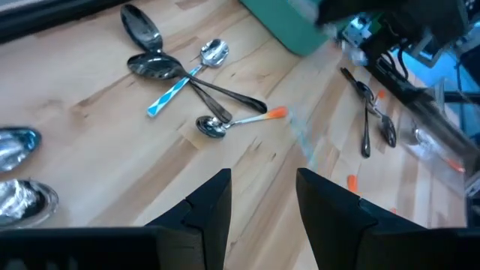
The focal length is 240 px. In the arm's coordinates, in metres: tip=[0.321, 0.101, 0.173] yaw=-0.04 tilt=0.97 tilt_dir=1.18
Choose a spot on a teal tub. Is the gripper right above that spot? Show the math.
Teal tub: pixel (288, 27)
Where the gripper would land: (173, 236)
Gap right in the image ≈ 0.144 m
Gap up in the image ≈ 0.361 m
Image right, in the arm's axes = (cos(yaw), sin(yaw)) = (cos(-0.04), sin(-0.04)) = (0.999, -0.040)
Image up, in the arm's axes = (-sin(yaw), cos(yaw)) = (0.040, 0.999)
Move = gap right × image right + gap up × image up = 0.144 × (0.999, -0.040) + 0.361 × (0.040, 0.999) = (0.158, 0.355) m
Goal = tip + move = (0.321, 0.101) + (0.158, 0.355) = (0.479, 0.456) m
Length of the move = √(0.158² + 0.355²) = 0.389 m
Lined up (within 0.02 m)? 0.389 ≥ 0.02, so no
